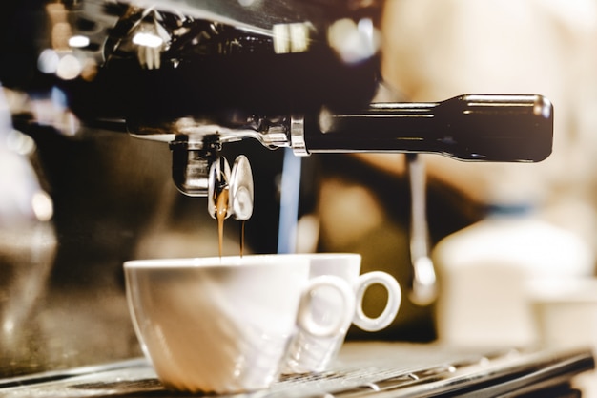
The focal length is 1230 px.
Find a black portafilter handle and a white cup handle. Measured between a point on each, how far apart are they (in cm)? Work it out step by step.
Black portafilter handle: pixel (443, 129), depth ~ 56.6 cm
White cup handle: pixel (389, 304), depth ~ 65.3 cm
Difference in the image plane ~ 9.0 cm
Depth difference = 65.3 - 56.6 = 8.7 cm
Total distance = sqrt(difference in the image plane**2 + depth difference**2) = sqrt(9.0**2 + 8.7**2) = 12.5 cm
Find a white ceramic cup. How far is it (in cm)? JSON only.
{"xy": [227, 318], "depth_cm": 55.7}
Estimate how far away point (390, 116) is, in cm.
57.6
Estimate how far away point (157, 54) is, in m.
0.618
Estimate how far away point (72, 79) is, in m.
0.650
